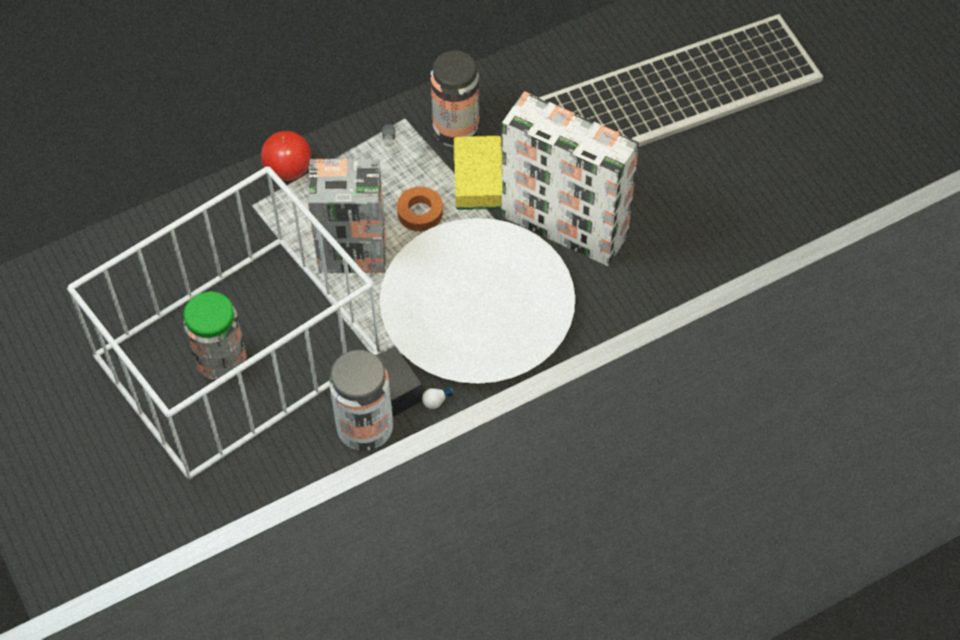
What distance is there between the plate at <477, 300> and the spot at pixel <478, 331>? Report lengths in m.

0.05

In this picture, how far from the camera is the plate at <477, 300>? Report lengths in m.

2.27

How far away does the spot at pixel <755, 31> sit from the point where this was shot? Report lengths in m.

2.50

